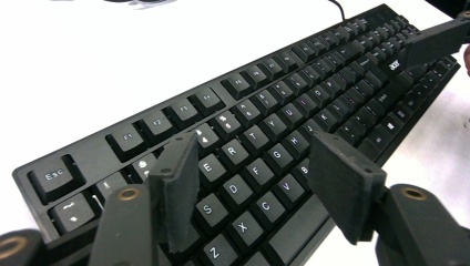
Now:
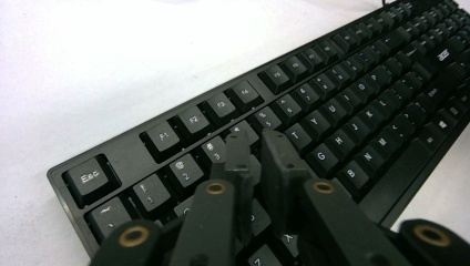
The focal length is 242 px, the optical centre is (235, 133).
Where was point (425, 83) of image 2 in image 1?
[376, 90]
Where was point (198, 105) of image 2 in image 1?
[163, 110]
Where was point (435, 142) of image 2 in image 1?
[383, 142]
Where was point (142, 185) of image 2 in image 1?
[105, 182]
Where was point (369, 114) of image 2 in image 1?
[324, 117]
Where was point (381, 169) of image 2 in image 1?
hidden
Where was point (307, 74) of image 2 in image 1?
[267, 82]
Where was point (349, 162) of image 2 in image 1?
[303, 160]
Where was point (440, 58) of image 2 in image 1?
[391, 67]
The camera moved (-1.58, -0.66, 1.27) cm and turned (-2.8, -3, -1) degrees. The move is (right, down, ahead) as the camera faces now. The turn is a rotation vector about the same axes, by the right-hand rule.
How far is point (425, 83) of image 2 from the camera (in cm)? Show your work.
Same point in image 1: (376, 90)
Lens distortion: small
Without the rotation = (376, 90) rotated by (2.8, 3, 1) degrees = (396, 79)
Shift in x = 396 − 425 = -29 px
Pixels from centre = 396 − 235 = 161 px
Depth = (focal length × move right − pixels from centre × move ahead) / shift = (242 × (-1.58) − 161 × 1.27) / (-29) = (-382.36 − 204.47) / (-29) = -586.83 / (-29) = 20.2 cm
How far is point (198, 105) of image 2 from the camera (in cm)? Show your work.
Same point in image 1: (163, 110)
Lens distortion: small
Without the rotation = (163, 110) rotated by (2.8, 3, 1) degrees = (177, 97)
Shift in x = 177 − 198 = -21 px
Pixels from centre = 177 − 235 = -58 px
Depth = (focal length × move right − pixels from centre × move ahead) / shift = (242 × (-1.58) − (-58) × 1.27) / (-21) = (-382.36 − (-73.66)) / (-21) = -308.7 / (-21) = 14.7 cm
